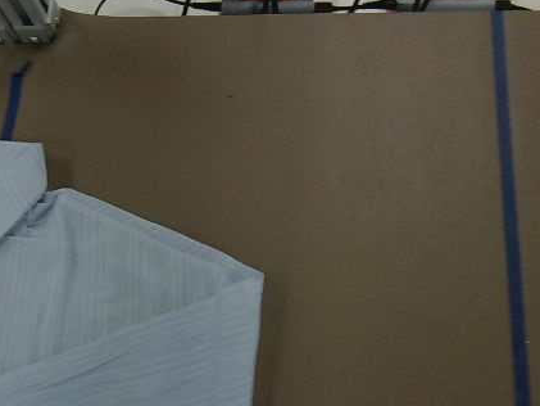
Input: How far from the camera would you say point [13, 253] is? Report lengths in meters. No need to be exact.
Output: It's about 0.45 m away.
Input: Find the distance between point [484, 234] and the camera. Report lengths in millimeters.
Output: Around 449 mm.
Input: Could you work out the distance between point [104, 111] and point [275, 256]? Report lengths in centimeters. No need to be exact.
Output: 19 cm or so.
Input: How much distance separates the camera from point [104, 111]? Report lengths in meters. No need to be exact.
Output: Maybe 0.49 m.
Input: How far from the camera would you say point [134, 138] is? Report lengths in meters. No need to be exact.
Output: The camera is 0.48 m from point [134, 138].
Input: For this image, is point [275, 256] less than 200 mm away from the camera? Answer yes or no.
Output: no
